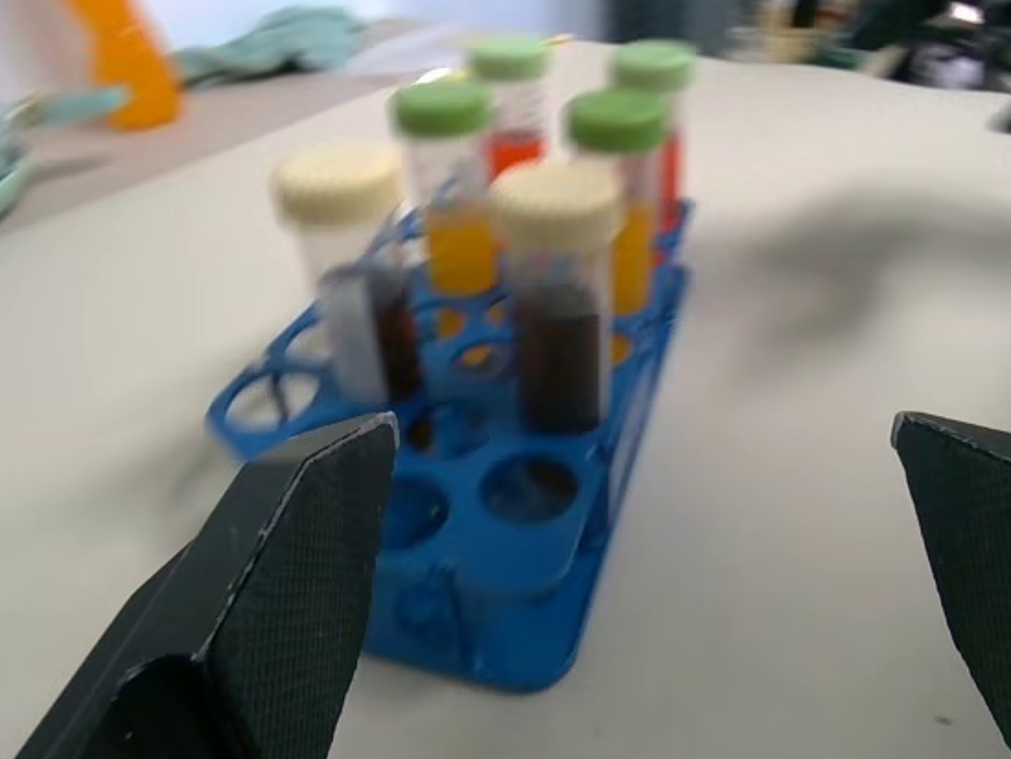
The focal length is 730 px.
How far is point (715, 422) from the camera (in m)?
0.294
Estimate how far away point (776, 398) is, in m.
0.305
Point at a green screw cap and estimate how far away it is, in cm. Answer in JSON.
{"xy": [654, 67], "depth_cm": 28.3}
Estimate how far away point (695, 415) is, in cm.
29.7
